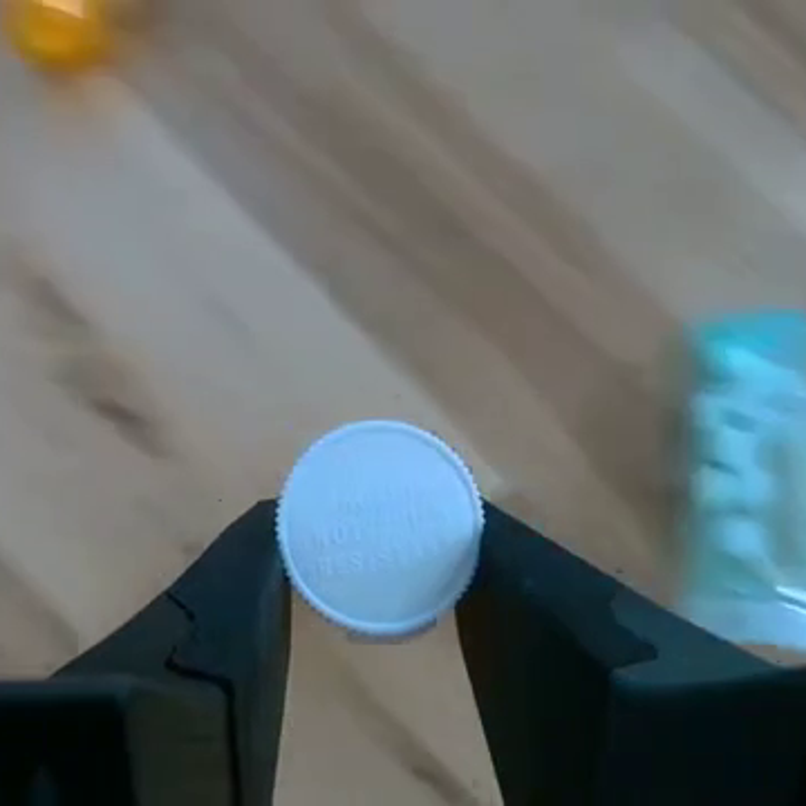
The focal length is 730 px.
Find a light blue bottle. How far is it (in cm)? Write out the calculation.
Location: (755, 484)
Edge pixels: (738, 316), (770, 643)
Size in pixels = sqrt((770 - 738)^2 + (643 - 316)^2) = 329 px
Physical size ≈ 6.7 cm
Distance = focal length * physical size / size in pixels = 730 * 6.7 / 329 = 14.9 cm
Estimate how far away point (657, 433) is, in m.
0.15
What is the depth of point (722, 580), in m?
0.15
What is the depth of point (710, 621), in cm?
14.5
